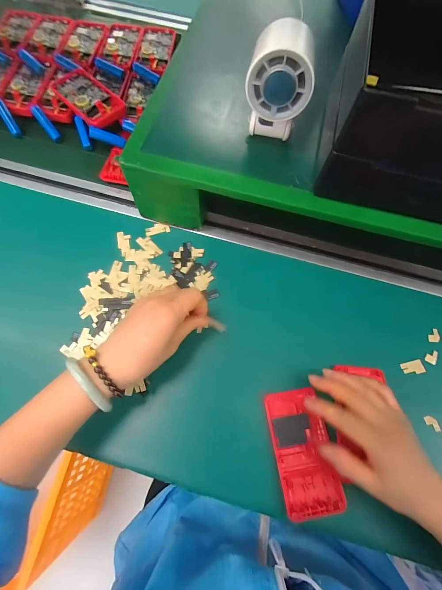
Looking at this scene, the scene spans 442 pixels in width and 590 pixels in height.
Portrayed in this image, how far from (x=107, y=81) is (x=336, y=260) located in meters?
0.475

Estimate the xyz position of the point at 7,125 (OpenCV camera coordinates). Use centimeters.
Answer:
(-33.5, -26.5, 43.7)

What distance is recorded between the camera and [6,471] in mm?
218

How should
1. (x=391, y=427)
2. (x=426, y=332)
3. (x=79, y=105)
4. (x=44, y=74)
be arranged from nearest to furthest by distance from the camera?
(x=391, y=427)
(x=426, y=332)
(x=79, y=105)
(x=44, y=74)

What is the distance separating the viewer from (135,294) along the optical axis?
1.203 ft

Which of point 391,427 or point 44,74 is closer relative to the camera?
point 391,427

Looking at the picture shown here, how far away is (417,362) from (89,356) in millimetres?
376

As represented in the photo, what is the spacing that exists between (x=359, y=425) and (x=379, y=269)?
0.228 m

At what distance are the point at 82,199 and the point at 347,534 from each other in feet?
1.762

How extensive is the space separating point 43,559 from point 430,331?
84.6 centimetres

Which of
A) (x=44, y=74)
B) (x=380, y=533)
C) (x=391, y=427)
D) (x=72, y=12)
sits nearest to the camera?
(x=391, y=427)

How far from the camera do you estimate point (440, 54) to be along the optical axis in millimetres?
294

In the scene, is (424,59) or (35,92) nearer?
(424,59)

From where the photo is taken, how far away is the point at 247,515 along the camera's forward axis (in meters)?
0.329

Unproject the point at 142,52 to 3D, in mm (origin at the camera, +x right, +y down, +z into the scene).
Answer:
(-140, -433, 499)

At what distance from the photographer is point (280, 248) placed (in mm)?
395

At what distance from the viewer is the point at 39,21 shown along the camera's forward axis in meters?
0.518

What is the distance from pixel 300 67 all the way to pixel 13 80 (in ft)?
1.606

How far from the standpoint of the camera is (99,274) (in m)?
0.374

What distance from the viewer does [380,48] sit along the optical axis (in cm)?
33.1

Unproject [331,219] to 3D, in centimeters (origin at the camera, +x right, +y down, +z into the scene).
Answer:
(12.5, -8.6, 31.6)

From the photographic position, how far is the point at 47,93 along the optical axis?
453 mm

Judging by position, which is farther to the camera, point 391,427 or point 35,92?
point 35,92
